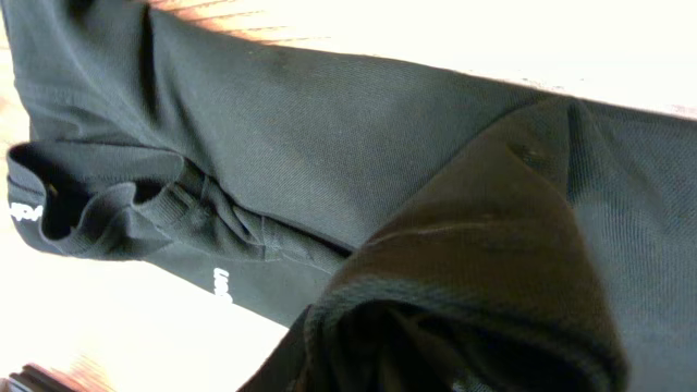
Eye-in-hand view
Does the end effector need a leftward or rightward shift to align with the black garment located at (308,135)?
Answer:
left
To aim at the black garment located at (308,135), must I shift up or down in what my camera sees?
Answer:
up
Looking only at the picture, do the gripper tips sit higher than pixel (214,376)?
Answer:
yes
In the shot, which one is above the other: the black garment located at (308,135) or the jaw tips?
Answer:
the black garment located at (308,135)
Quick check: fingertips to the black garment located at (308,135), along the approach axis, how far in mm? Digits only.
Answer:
90
